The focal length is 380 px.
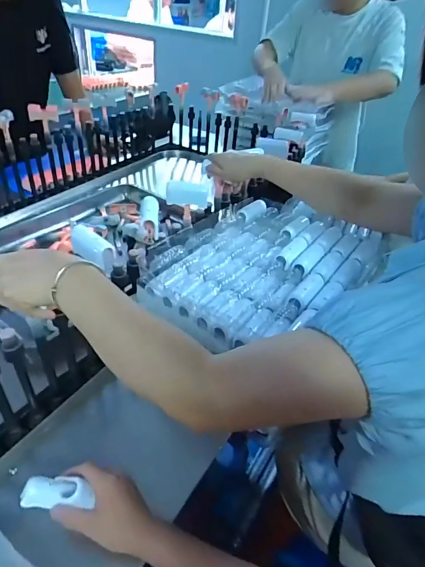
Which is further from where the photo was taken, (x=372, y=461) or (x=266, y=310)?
(x=266, y=310)

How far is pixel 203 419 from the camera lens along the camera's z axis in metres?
0.330

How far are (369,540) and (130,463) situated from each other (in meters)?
0.370

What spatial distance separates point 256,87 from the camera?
1348 millimetres

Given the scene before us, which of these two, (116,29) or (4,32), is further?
(116,29)

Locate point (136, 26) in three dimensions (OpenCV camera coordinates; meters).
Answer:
(-0.460, -1.561, 2.317)

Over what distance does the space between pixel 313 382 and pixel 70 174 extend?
1.092 meters

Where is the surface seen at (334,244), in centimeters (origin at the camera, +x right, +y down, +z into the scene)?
(20.7, -6.7, 64.5)

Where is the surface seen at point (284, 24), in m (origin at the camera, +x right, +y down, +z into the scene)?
(0.262, -0.948, 1.392)

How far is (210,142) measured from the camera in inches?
55.76

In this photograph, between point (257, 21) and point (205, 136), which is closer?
point (205, 136)

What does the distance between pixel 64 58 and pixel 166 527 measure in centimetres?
146.4

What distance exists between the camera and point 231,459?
128.5 cm

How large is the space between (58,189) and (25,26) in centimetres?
53.4

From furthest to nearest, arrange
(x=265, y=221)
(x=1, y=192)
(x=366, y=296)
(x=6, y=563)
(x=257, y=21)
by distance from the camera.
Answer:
(x=257, y=21) > (x=1, y=192) > (x=265, y=221) > (x=6, y=563) > (x=366, y=296)

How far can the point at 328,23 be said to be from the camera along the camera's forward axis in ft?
4.215

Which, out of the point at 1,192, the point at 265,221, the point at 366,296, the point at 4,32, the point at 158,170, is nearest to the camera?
the point at 366,296

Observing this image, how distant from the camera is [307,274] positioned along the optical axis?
583mm

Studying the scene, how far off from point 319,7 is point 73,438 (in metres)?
1.477

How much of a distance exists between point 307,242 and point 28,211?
2.636 ft

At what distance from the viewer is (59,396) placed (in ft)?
1.973

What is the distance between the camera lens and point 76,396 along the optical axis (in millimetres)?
673

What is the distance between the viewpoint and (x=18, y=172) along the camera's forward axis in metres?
1.033
